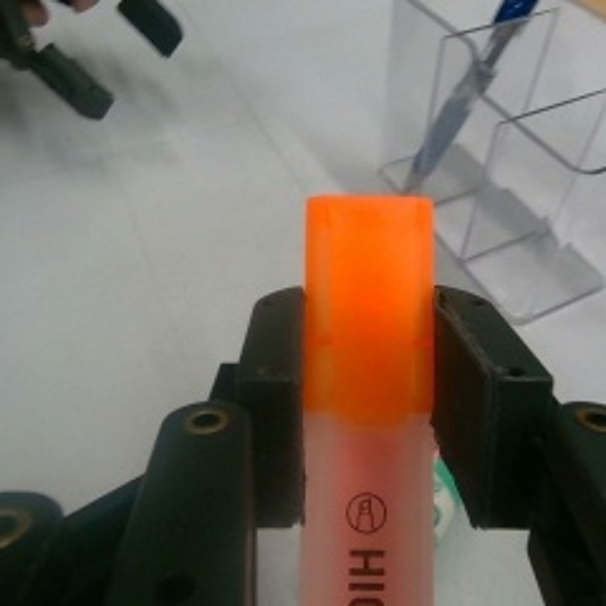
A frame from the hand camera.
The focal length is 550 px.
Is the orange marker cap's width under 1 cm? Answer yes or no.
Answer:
no
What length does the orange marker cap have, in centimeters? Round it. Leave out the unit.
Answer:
4
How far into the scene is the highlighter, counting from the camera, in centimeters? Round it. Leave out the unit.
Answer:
10
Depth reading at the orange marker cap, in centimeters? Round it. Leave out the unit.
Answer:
9
